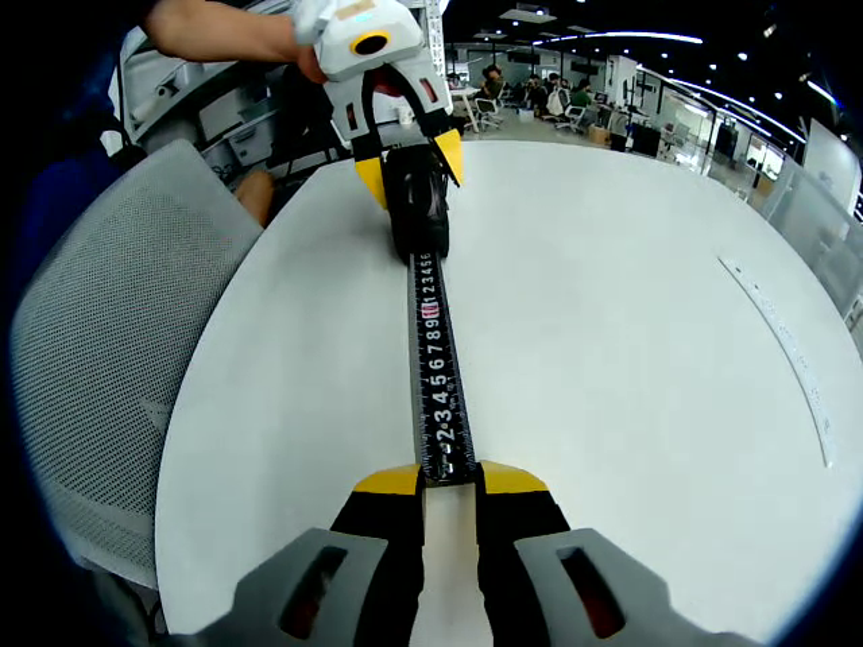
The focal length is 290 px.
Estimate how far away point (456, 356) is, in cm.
15.2
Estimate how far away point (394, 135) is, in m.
0.85
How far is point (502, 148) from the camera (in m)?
0.45
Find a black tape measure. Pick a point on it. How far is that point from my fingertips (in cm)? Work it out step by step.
Where the fingertips would meet: pixel (450, 461), depth ≈ 12.5 cm
Black tape measure: pixel (448, 458), depth ≈ 11.1 cm
Ahead = object depth - fingertip depth = 11.1 - 12.5 = -1.4 cm
Right of the fingertips ≈ -0.1 cm
Down from the fingertips ≈ -0.8 cm
Distance = √(ahead² + right² + down²) = √((-1.4)² + (-0.1)² + (-0.8)²) = 1.6 cm
